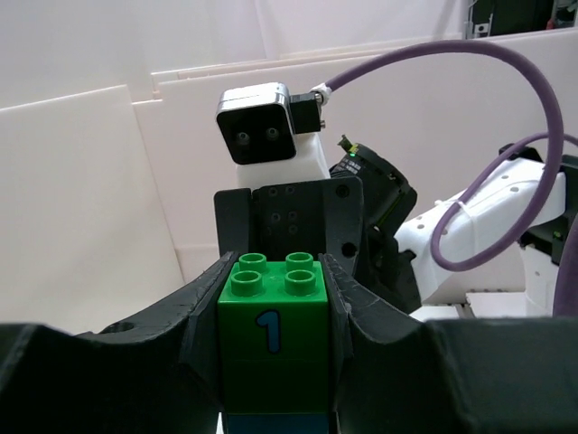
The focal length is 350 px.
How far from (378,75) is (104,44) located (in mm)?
564

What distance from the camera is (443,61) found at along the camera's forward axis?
667mm

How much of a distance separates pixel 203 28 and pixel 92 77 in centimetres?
52.7

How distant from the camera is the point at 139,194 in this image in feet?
2.586

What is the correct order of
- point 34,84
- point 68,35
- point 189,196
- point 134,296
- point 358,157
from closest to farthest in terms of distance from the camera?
point 358,157, point 34,84, point 68,35, point 134,296, point 189,196

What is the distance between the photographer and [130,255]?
754 mm

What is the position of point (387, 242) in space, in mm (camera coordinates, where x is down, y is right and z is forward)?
(17, 77, 282)

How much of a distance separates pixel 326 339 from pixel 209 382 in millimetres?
35

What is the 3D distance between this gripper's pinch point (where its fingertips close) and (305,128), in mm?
96

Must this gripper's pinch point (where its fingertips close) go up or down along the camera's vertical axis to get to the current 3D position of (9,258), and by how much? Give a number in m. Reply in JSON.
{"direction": "down", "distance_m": 0.034}

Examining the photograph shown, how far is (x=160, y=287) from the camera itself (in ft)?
2.831

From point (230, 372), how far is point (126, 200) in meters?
0.727

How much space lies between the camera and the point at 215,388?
4.13 inches

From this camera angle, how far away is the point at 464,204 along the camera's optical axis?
341mm

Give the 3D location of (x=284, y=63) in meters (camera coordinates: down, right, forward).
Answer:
(-0.335, -0.016, 0.746)

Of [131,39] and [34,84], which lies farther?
[131,39]

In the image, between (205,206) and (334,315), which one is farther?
(205,206)

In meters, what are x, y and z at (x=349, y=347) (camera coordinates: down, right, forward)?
(0.026, 0.012, 0.072)

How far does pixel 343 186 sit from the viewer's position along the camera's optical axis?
195 mm

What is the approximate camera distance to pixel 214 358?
10.4 cm

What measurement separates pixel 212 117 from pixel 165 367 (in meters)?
0.762

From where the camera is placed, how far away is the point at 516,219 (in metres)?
0.336

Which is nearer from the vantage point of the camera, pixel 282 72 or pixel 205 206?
pixel 282 72

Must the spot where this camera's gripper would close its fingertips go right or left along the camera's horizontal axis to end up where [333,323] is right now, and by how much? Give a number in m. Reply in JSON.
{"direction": "right", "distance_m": 0.018}

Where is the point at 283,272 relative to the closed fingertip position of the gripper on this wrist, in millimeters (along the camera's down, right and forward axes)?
(1, 3, -31)

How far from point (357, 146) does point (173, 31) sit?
91.4 centimetres

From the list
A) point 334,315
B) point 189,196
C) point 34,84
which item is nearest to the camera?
point 334,315
